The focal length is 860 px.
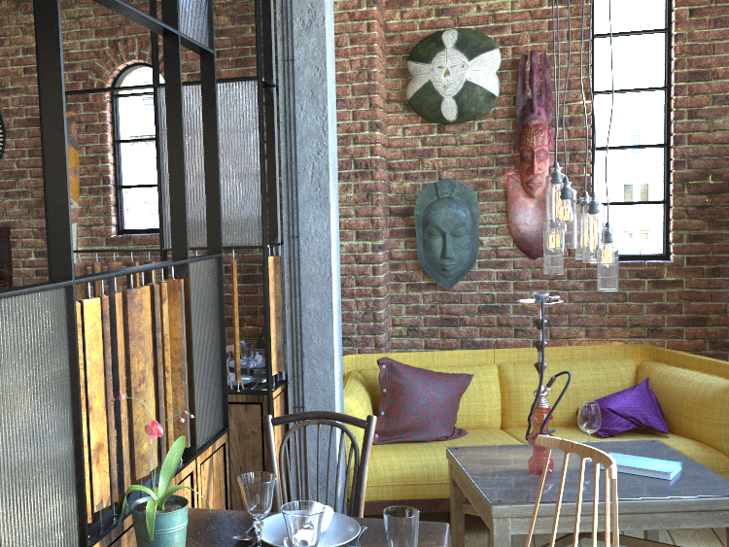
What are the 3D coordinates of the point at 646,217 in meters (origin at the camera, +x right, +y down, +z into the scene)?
(1.56, -0.31, 5.02)

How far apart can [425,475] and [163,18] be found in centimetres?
247

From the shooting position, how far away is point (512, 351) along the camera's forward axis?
191 inches

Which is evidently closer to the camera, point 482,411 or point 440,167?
point 482,411

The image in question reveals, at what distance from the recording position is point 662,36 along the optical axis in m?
4.94

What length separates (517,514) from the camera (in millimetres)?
3094

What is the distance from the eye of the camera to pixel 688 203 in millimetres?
4861

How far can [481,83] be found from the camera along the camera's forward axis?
15.9 feet

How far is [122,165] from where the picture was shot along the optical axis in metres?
5.43

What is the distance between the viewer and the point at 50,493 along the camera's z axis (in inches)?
67.2

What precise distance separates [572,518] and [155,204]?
3.36 metres

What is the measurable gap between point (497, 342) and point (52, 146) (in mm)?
3648

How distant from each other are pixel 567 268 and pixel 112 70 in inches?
118

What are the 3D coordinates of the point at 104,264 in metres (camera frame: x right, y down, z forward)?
(-1.67, -0.06, 5.38)

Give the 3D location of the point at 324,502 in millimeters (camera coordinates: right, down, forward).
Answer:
(-174, 996, 3707)

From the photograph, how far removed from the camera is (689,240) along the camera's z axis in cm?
488

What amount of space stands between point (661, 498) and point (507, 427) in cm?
157

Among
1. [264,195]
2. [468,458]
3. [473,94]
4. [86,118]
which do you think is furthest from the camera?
[86,118]

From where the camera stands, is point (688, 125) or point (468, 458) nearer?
point (468, 458)

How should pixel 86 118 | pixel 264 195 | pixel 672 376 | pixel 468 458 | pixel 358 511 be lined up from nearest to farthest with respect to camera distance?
pixel 358 511
pixel 264 195
pixel 468 458
pixel 672 376
pixel 86 118

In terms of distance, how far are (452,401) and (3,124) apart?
3.36 m

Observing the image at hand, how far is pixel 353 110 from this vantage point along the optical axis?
4.73 metres
